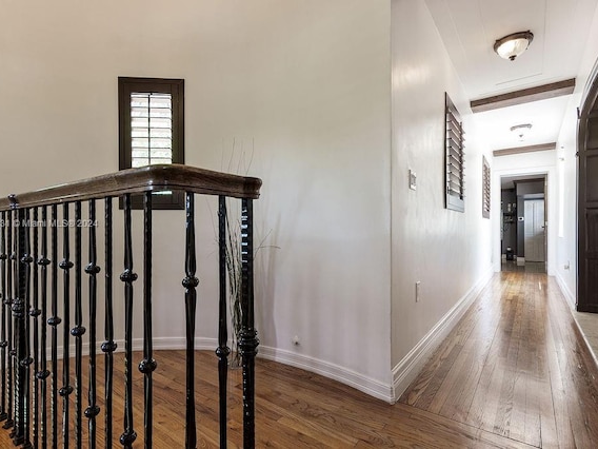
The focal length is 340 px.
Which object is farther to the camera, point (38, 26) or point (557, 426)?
point (38, 26)

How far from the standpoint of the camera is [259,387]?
6.61ft

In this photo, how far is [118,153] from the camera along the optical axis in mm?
2617

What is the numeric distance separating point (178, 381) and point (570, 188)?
4.75 meters

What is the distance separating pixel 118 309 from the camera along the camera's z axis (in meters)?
2.62

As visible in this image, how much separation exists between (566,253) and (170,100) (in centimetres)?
508

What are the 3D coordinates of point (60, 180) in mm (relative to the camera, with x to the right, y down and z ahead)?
(-1735, -318, 2497)

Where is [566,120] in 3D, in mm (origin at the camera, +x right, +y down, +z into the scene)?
(3565, -1379, 4585)

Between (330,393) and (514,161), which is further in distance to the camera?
(514,161)

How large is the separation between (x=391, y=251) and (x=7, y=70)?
2.86 meters

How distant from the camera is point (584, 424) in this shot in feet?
5.33

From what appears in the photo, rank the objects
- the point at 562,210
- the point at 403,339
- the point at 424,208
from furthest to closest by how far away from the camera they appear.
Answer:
the point at 562,210 > the point at 424,208 > the point at 403,339

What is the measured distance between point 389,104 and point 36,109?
2452 mm

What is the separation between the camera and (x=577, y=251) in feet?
11.5

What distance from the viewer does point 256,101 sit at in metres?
2.48

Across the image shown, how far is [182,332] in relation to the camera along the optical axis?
2683 mm

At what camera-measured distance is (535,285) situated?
5.37 metres

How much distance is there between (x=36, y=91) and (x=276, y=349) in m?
2.51

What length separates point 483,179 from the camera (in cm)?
531

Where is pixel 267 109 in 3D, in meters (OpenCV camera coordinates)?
(-0.22, -0.81, 2.43)

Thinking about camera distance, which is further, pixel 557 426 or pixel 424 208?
pixel 424 208

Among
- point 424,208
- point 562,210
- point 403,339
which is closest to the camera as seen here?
point 403,339

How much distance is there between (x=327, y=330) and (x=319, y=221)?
0.68m
